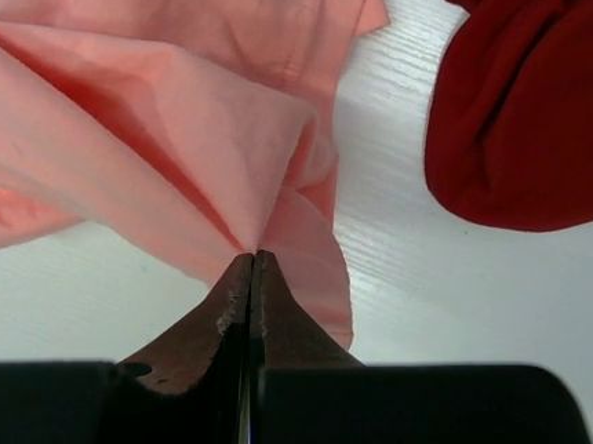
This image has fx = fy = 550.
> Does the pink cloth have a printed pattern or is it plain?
It is plain, with folds and creases but no visible print.
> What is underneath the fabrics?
A white surface
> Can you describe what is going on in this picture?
A dark gripper at the bottom of the view is at the edge of a crumpled salmon-pink cloth, which looks pinched at its fingertips. The cloth lies on a white surface, and a dark red piece of fabric sits off to the right.
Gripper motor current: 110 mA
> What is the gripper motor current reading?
The gripper motor current reads 110 mA.
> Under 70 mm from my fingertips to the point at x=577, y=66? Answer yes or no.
No
